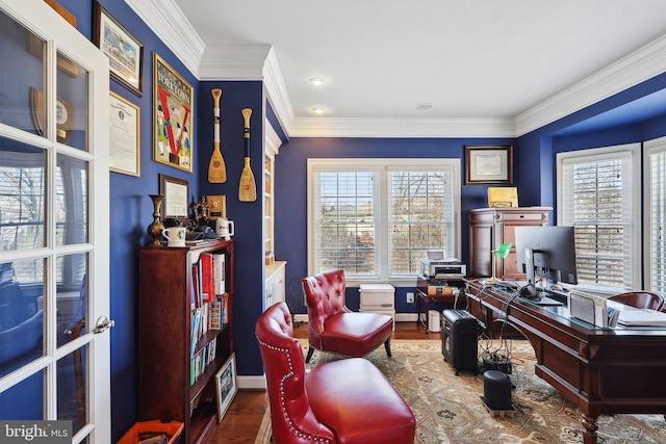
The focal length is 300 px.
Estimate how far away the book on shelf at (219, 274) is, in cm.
219.3
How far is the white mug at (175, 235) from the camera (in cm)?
175.9
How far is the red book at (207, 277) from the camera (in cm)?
204.3
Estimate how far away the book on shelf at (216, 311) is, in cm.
224.0
